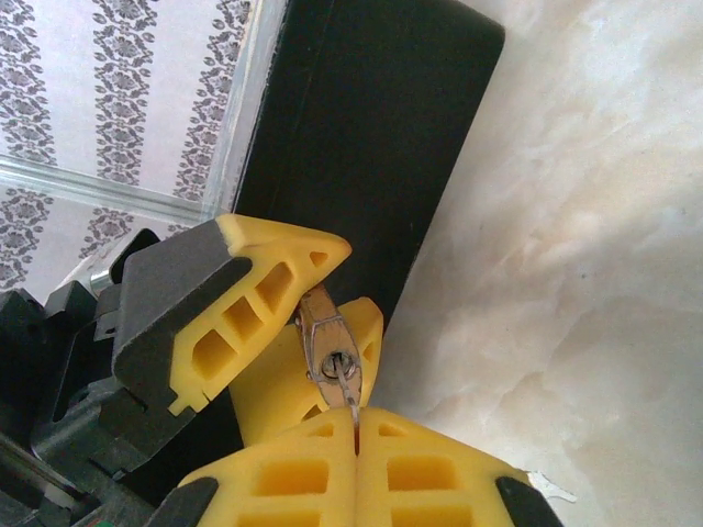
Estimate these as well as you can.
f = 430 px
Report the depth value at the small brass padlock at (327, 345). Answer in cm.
about 11.2 centimetres
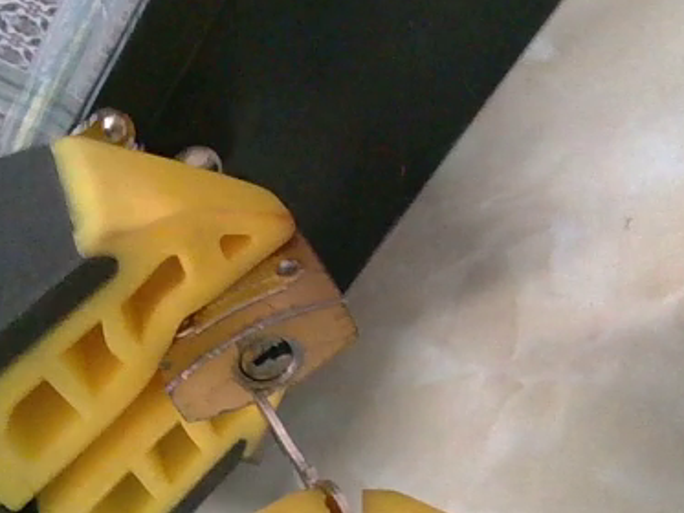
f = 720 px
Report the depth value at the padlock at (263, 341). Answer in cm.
about 10.9 centimetres
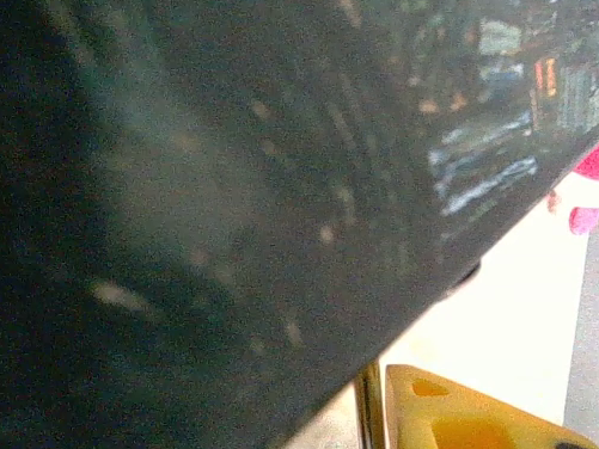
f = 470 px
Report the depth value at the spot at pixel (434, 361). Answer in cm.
about 23.5 centimetres
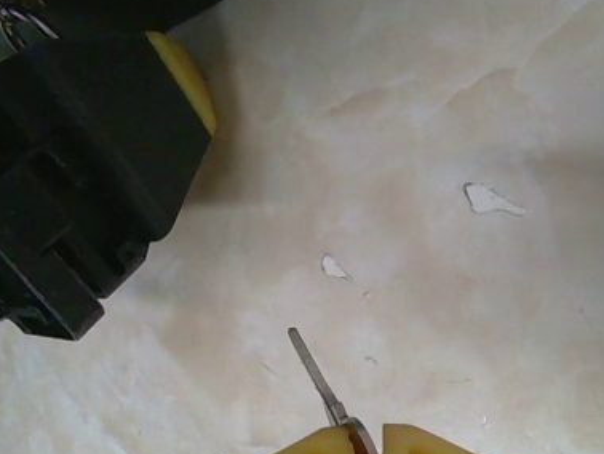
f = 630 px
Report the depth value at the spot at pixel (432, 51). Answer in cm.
about 15.7 centimetres
